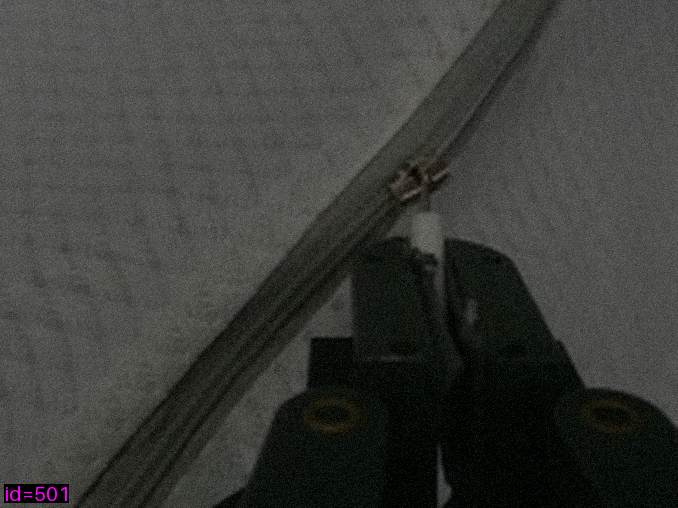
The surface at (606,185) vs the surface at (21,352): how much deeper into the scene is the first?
2.2 cm

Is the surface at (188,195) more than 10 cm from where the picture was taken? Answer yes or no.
yes

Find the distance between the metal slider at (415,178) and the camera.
15.4 cm

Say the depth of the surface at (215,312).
14.5 cm

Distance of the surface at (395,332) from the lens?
8.4 cm

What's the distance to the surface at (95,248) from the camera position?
15.4 cm

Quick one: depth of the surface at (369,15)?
17.9 cm

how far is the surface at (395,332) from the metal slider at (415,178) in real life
7.6 cm

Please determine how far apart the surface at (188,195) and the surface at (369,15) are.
6.4 cm

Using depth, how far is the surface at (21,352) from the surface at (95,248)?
2.5 cm

